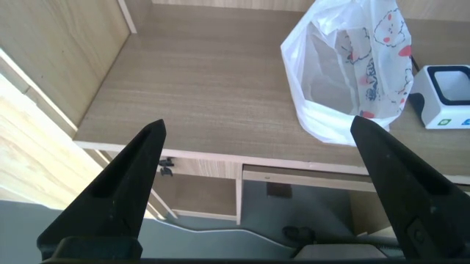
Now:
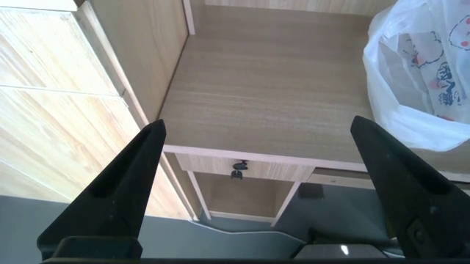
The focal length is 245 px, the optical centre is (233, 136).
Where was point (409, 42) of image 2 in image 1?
[347, 38]
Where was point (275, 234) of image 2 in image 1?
[239, 232]
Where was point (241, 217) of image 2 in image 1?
[206, 215]
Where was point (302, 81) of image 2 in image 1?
[234, 78]
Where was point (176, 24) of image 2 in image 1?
[109, 23]
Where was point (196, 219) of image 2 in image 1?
[162, 218]
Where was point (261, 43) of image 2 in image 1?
[201, 41]
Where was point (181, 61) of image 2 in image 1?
[118, 59]
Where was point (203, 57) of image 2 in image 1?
[140, 56]
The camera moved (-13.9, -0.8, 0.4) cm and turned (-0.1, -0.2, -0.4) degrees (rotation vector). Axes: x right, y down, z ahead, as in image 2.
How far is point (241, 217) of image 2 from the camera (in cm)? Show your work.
Same point in image 1: (206, 215)
Lens distortion: small
Corrected for the turn = (206, 215) rotated by (0.1, 0.2, 0.4) degrees = (206, 214)
Disparity in x = 206 - 241 = -35 px
Pixels from centre = 206 - 233 = -27 px
Depth = (focal length * move right - pixels from centre * move ahead) / disparity = (245 * (-13.9) - (-27) * 0.4) / (-35) = (-3405.5 - (-10.8)) / (-35) = -3394.7 / (-35) = 97.0 cm
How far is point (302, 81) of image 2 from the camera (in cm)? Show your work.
Same point in image 1: (234, 78)
Lens distortion: small
Corrected for the turn = (234, 78) rotated by (0.1, 0.2, 0.4) degrees = (235, 78)
Disparity in x = 235 - 302 = -67 px
Pixels from centre = 235 - 233 = 2 px
Depth = (focal length * move right - pixels from centre * move ahead) / disparity = (245 * (-13.9) - 2 * 0.4) / (-67) = (-3405.5 - 0.8) / (-67) = -3406.3 / (-67) = 50.8 cm
